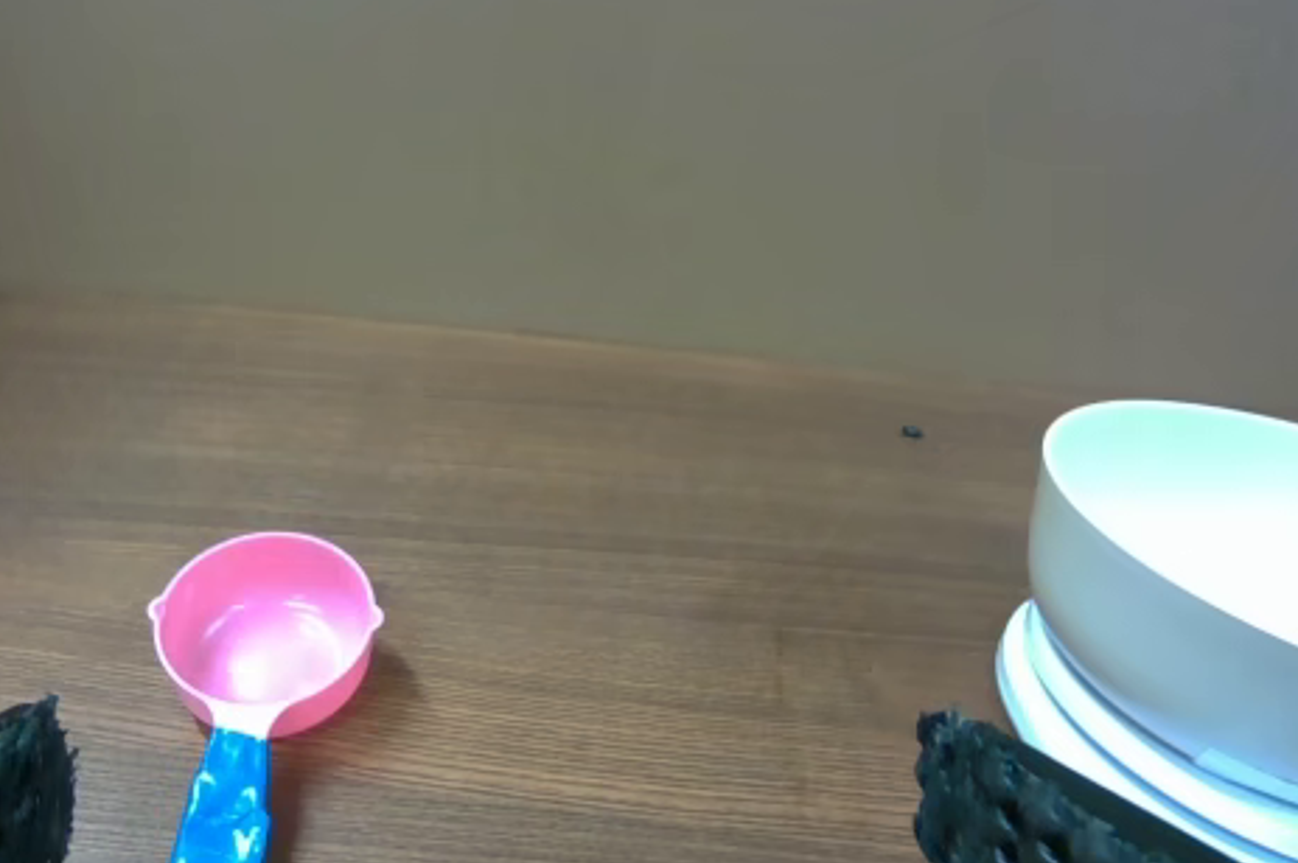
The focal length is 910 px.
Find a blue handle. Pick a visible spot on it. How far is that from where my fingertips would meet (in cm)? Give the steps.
Where the fingertips would meet: at (507, 762), depth: about 9.5 cm
Blue handle: at (222, 833), depth: about 25.2 cm
Ahead = object depth - fingertip depth = 25.2 - 9.5 = 15.7 cm
Right of the fingertips: about -8.1 cm
Down from the fingertips: about 7.6 cm
Straight-line distance = sqrt(ahead^2 + right^2 + down^2) = sqrt(15.7^2 + (-8.1)^2 + 7.6^2) = 19.2 cm
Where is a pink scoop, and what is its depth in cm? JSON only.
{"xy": [267, 617], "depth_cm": 32.8}
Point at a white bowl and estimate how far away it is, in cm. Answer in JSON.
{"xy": [1220, 525], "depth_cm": 35.8}
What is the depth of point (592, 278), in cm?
60.5
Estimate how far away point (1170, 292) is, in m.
0.575
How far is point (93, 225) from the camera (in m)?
0.617
